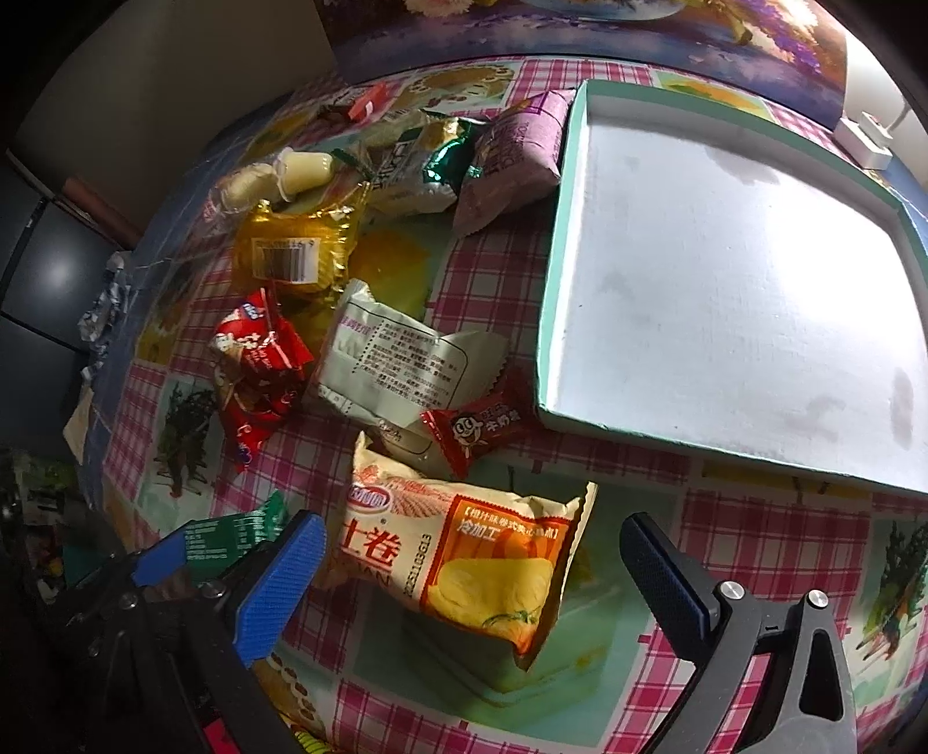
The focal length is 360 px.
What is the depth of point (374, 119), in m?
0.237
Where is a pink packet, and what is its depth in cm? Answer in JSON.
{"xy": [514, 169], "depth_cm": 13.1}
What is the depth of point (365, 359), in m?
0.145
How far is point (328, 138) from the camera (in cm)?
24.8
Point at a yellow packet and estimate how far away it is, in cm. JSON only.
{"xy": [478, 558], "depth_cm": 9.7}
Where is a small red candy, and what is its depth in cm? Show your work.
Position in the image: (500, 417)
Edge pixels: (440, 447), (524, 396)
Apparent size = sqrt((524 - 440)^2 + (447 - 396)^2) = 98 px
Actual size: about 3.8 cm
Distance = focal length * actual size / apparent size = 360 * 3.8 / 98 = 14.0 cm
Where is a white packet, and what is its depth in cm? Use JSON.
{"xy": [384, 368], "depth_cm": 14.3}
